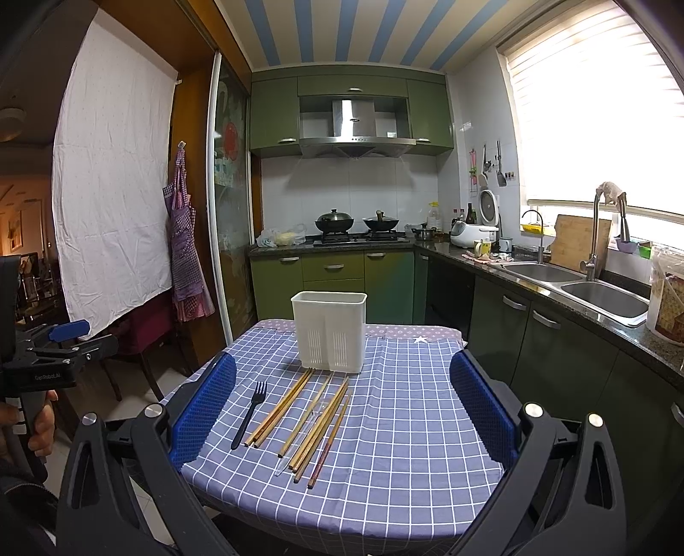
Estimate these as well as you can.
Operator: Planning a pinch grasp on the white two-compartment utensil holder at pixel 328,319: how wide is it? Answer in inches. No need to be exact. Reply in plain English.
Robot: The white two-compartment utensil holder at pixel 328,319 has a width of 6 inches.
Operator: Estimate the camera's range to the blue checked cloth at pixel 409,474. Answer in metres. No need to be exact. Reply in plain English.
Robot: In camera coordinates, the blue checked cloth at pixel 409,474 has a depth of 0.27 metres.
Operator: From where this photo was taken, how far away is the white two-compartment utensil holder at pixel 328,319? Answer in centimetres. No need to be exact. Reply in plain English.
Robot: The estimated depth of the white two-compartment utensil holder at pixel 328,319 from the camera is 50 centimetres.
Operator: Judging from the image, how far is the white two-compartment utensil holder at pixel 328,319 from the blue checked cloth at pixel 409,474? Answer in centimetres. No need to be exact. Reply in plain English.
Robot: The straight-line distance between the white two-compartment utensil holder at pixel 328,319 and the blue checked cloth at pixel 409,474 is 31 centimetres.
